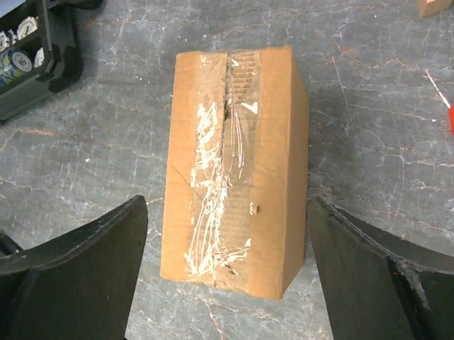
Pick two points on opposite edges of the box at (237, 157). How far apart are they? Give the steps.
True span ~ 17.2 cm
Endpoints: (230, 289), (243, 51)
Apparent span = sqrt((243 - 230)**2 + (289 - 51)**2) = 238 px
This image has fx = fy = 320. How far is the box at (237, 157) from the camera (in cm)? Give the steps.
Distance = focal length * true span / apparent span = 320 * 17.2 / 238 = 23.1 cm
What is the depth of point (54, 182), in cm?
44.5
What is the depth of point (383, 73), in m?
0.315
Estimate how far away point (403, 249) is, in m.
0.084
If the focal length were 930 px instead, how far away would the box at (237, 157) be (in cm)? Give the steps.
Distance = focal length * true span / apparent span = 930 * 17.2 / 238 = 67.2 cm
